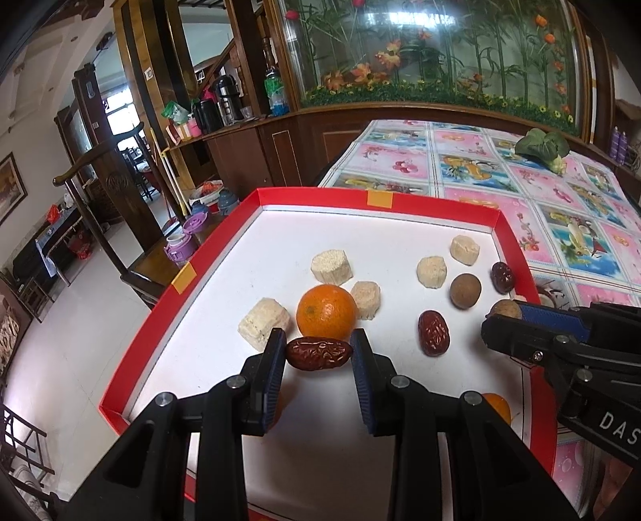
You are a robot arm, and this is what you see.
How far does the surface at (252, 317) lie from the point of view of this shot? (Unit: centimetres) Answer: 13.4 centimetres.
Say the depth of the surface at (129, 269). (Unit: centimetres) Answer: 75.5 centimetres.
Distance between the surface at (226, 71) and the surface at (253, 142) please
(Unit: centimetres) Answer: 75.8 centimetres.
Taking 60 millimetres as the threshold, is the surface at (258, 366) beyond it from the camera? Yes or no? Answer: Yes.
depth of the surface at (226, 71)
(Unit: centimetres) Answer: 123.5 centimetres.
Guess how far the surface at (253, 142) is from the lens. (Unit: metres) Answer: 1.222 metres.
